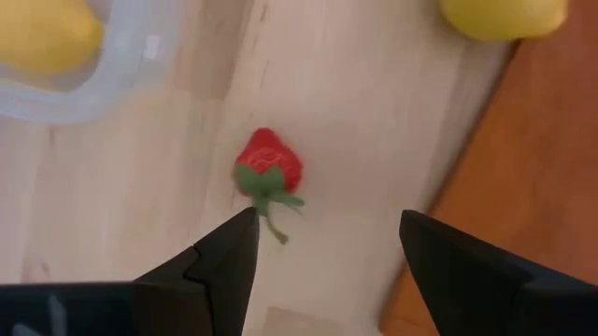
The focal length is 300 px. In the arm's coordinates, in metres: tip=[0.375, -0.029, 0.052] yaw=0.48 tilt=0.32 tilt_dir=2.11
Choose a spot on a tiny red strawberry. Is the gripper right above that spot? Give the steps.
Tiny red strawberry: at (268, 168)
Going straight down, the gripper lands at: (318, 200)
Gap right in the image ≈ -0.023 m
Gap up in the image ≈ 0.018 m
Image right, in the arm's axes = (cos(yaw), sin(yaw)) = (cos(0.48), sin(0.48)) = (0.887, 0.462)
Image up, in the arm's axes = (-sin(yaw), cos(yaw)) = (-0.462, 0.887)
Move = gap right * image right + gap up * image up = -0.023 * (0.887, 0.462) + 0.018 * (-0.462, 0.887) = (-0.029, 0.005) m
New position = tip + move = (0.375, -0.029) + (-0.029, 0.005) = (0.346, -0.024) m
Distance to move = sqrt((-0.029)^2 + 0.005^2) = 0.029 m
Lined up (within 0.02 m)? 0.029 >= 0.02, so no
